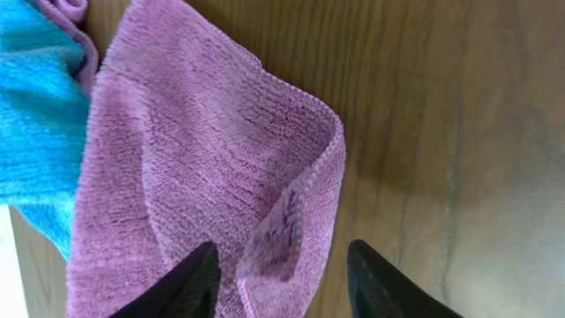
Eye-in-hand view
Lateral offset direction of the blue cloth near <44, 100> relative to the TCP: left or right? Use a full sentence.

Relative to the gripper, the blue cloth near <44, 100> is on the left.

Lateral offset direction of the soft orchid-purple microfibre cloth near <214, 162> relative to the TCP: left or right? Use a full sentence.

Relative to the gripper, the soft orchid-purple microfibre cloth near <214, 162> is on the left.

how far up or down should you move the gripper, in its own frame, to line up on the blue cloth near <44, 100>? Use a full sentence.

In the gripper frame, the vertical correction needed to align with the blue cloth near <44, 100> is 3.3 centimeters up.

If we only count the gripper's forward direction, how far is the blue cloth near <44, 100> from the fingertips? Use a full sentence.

The approach-axis offset between the TCP and the blue cloth near <44, 100> is 9.0 centimeters.

